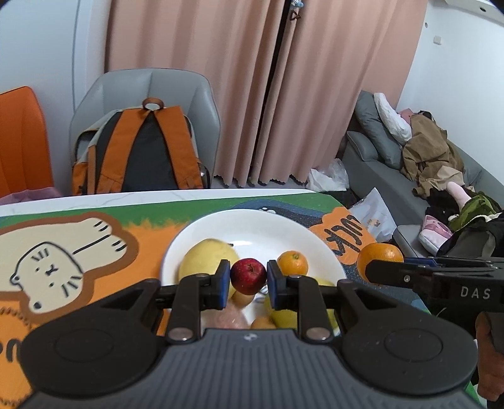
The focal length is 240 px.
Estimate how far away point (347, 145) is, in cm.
187.4
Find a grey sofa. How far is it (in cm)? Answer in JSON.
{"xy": [372, 138], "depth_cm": 173.1}
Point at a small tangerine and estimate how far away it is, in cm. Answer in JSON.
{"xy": [292, 262], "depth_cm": 26.1}
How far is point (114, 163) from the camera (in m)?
0.50
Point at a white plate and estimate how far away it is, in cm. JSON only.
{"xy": [252, 222], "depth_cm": 31.4}
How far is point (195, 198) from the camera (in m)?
0.38
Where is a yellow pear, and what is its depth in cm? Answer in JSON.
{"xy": [208, 258], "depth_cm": 20.8}
